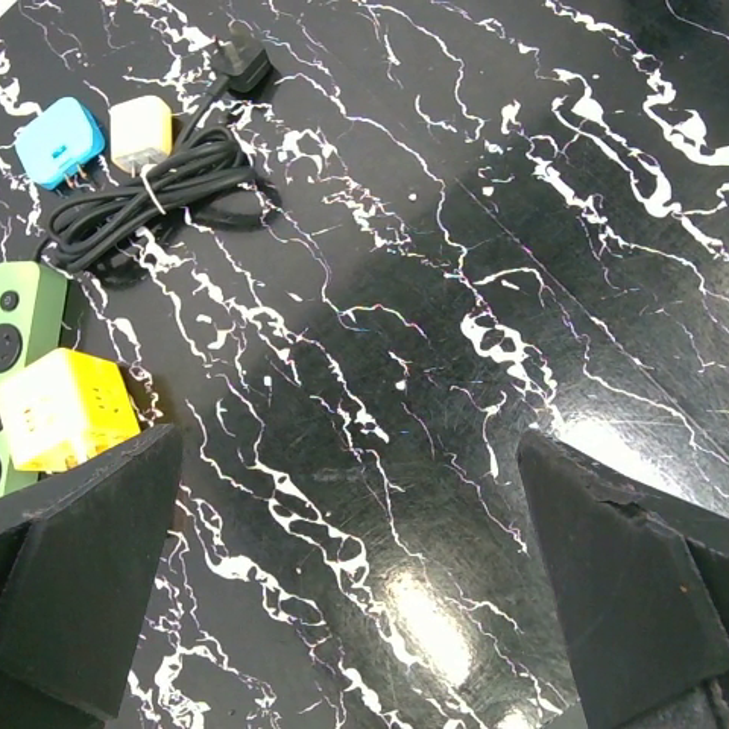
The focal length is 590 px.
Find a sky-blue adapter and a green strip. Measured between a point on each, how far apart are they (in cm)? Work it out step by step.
Sky-blue adapter: at (61, 142), depth ≈ 46.1 cm
Green strip: at (9, 327), depth ≈ 42.3 cm
Gap in the image plane ≈ 15.0 cm
Depth gap = 46.1 − 42.3 = 3.8 cm
Straight-line distance = √(gap in the image plane² + depth gap²) = √(15.0² + 3.8²) = 15.5 cm
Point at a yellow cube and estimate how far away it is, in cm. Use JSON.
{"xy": [67, 426], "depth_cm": 36.1}
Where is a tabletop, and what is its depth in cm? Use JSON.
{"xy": [479, 304], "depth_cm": 36.7}
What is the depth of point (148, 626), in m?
0.39
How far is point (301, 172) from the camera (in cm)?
41.7
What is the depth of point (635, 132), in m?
0.36
